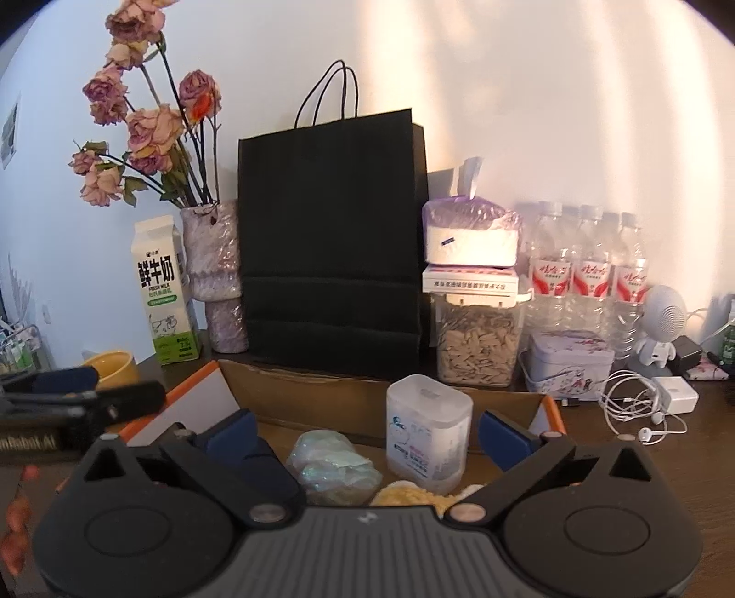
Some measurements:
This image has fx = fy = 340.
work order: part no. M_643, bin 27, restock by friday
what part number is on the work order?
the part number is M_643.
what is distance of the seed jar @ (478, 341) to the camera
approximately 391 mm
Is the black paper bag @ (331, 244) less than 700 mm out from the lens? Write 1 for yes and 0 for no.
1
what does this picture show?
a gripper in front of an open cardboard box on a dark table, with a black paper bag, dried flowers, bottles and other household things behind it.
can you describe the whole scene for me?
a dark table stands against a pale wall with streaks of light on it, and a gripper reaches in from the bottom of the view. an open cardboard box holds a clear plastic container and a shiny plastic-wrapped bundle. behind it are a vase of dried pink flowers, a milk carton, a big black paper bag, a jar of seeds, some clear bottles, a tin and a small white fan.
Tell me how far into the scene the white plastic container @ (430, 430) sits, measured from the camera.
approximately 229 mm
